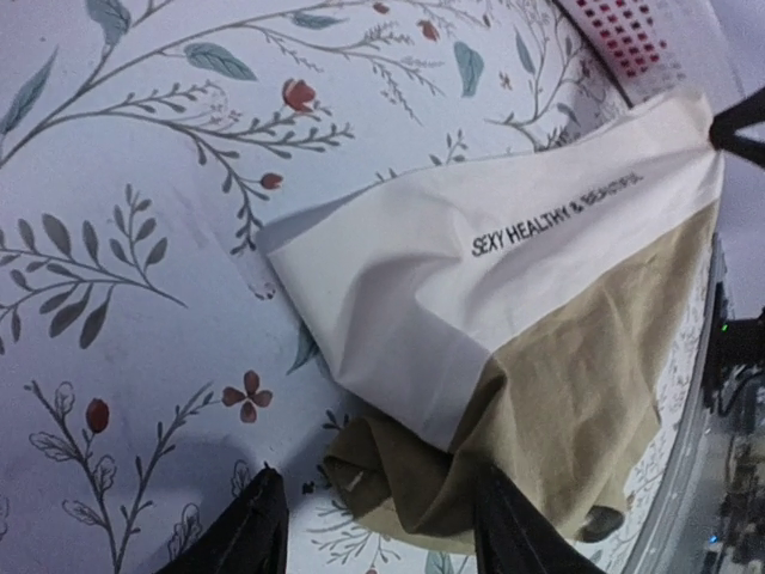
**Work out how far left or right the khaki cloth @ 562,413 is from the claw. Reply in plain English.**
Compared with the fingertips, the khaki cloth @ 562,413 sits off to the side by 6.5 centimeters to the right.

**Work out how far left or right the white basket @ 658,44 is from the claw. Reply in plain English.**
Compared with the fingertips, the white basket @ 658,44 sits off to the side by 20.0 centimeters to the right.

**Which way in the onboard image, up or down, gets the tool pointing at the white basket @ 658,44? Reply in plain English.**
Going by the hand-eye camera, the hand must shift toward the white basket @ 658,44 up.

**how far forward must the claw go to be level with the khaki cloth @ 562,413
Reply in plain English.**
The khaki cloth @ 562,413 lies ahead of the gripper tips, along the gripper axis, by 3.5 centimeters.

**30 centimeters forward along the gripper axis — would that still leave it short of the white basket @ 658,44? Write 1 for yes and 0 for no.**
0

